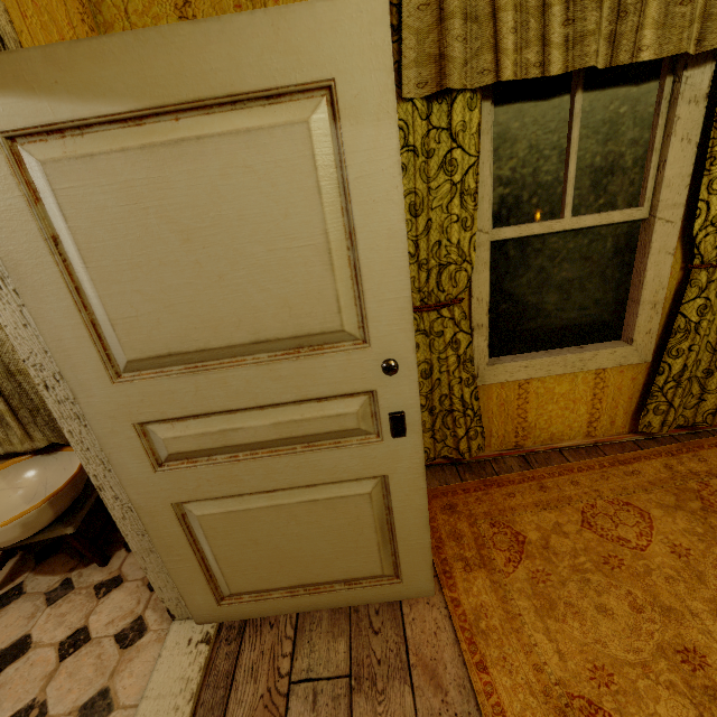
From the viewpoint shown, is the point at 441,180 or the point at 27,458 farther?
the point at 27,458

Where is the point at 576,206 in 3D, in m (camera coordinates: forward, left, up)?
(1.88, -1.14, 0.79)

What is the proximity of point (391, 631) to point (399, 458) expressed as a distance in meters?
0.85

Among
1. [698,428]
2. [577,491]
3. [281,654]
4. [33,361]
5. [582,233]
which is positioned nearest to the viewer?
[33,361]

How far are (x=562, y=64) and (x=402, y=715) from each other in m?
2.54

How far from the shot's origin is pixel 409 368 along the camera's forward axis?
1160 millimetres

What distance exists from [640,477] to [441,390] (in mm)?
1269

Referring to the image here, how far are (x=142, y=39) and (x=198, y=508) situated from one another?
4.67ft

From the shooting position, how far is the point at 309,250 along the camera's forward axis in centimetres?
100

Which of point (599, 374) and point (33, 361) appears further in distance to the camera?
point (599, 374)

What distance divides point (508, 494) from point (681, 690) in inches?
38.0

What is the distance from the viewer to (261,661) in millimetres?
1519

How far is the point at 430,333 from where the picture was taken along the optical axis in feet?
6.38

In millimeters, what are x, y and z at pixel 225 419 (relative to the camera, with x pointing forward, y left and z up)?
(1231, 456, -210)

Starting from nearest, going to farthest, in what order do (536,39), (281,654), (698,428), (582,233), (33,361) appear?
(33,361), (536,39), (281,654), (582,233), (698,428)

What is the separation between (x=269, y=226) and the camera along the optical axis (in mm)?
972

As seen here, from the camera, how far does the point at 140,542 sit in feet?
4.85

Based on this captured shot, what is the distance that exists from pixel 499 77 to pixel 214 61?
113 cm

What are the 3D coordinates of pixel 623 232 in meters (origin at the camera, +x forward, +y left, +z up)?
(1.94, -1.43, 0.68)

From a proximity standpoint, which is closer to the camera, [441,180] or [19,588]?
[441,180]

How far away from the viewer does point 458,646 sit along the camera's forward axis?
1.47m

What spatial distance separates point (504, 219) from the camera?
6.20 feet

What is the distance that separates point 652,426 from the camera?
7.28 feet
